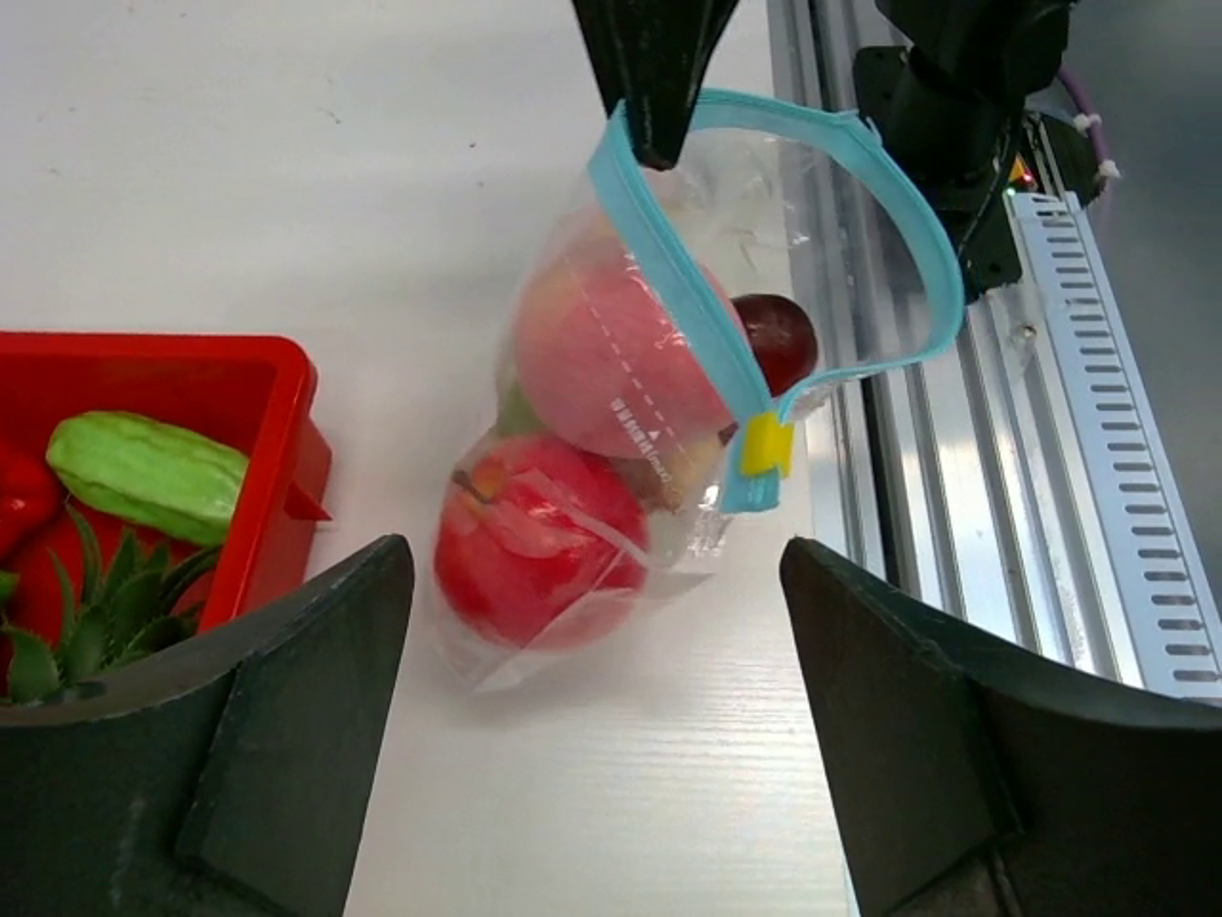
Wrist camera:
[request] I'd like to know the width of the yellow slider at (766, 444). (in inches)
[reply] 0.4 inches.
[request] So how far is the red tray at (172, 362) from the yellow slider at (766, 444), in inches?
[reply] 11.1 inches.
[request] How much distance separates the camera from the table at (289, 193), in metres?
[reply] 0.475 metres.
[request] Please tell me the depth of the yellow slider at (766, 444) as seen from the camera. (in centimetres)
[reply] 16.9 centimetres.
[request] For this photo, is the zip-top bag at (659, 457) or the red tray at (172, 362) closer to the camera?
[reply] The zip-top bag.
